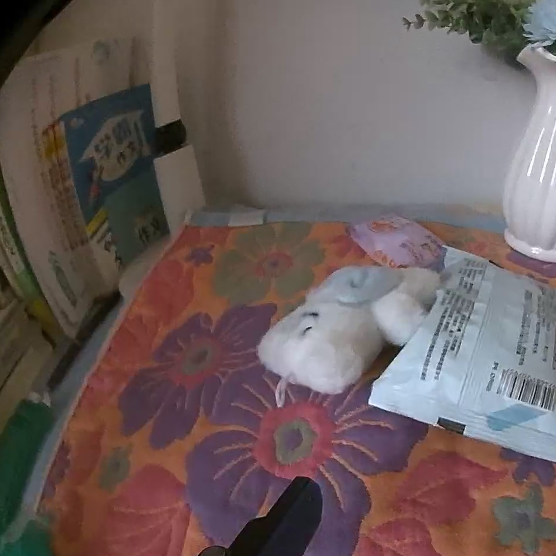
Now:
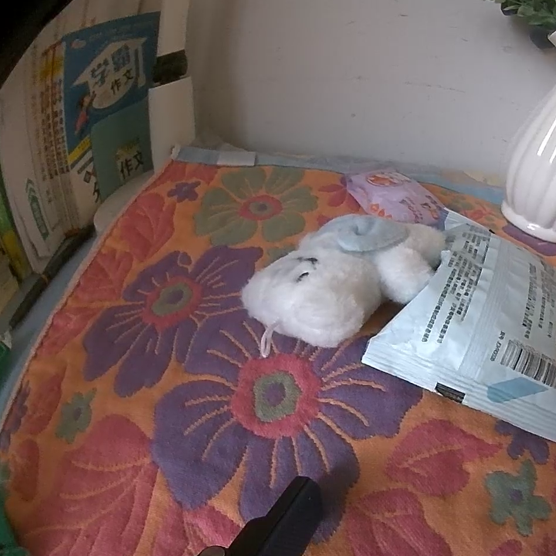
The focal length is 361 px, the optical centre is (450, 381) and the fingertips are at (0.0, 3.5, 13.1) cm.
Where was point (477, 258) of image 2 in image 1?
[471, 293]
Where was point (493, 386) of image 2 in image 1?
[492, 416]
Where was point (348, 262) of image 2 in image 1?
[346, 313]
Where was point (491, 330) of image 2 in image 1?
[485, 362]
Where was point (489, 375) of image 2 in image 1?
[487, 405]
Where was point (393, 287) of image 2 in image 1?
[391, 331]
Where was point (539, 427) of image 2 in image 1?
[543, 450]
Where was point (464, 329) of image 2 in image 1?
[458, 364]
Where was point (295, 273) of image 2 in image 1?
[300, 328]
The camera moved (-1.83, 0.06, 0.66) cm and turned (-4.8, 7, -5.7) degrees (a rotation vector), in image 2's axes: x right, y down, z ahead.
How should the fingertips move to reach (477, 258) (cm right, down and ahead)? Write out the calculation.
In image 1: (471, 293)
Lens distortion: small
Without the rotation = (471, 293) rotated by (4.8, -7, 5.7) degrees = (437, 261)
Shift in x = 437 - 477 = -40 px
Pixels from centre = 437 - 450 = -13 px
Depth = (focal length · move right - pixels from centre · move ahead) / shift = (361 · (-1.83) - (-13) · 0.66) / (-40) = (-660.63 - (-8.58)) / (-40) = -652.05 / (-40) = 16.3 cm
Right of the camera ≈ 1.2 cm
Down from the camera ≈ -5.8 cm
Offset = (right, down, depth) - fingertips = (1.2, -5.8, 16.3) - (0.0, 3.5, 13.1) = (1.2, -9.3, 3.2) cm
Would closing now pinch that exact spot? no
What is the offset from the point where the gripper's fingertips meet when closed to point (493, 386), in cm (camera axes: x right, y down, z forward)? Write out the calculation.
In image 1: (492, 416)
Lens distortion: small
Without the rotation = (492, 416) rotated by (4.8, -7, 5.7) degrees = (446, 387)
Shift in x = 446 - 493 = -47 px
Pixels from centre = 446 - 450 = -4 px
Depth = (focal length · move right - pixels from centre · move ahead) / shift = (361 · (-1.83) - (-4) · 0.66) / (-47) = (-660.63 - (-2.64)) / (-47) = -657.99 / (-47) = 14.0 cm
Right of the camera = (x - centre x) · depth / focal length = (493 - 450) · 14.0 / 361 = 1.7 cm
Down from the camera = (y - centre y) · depth / focal length = (386 - 381) · 14.0 / 361 = 0.2 cm
Offset = (right, down, depth) - fingertips = (1.7, 0.2, 14.0) - (0.0, 3.5, 13.1) = (1.7, -3.3, 0.9) cm
Would closing now pinch that exact spot? no
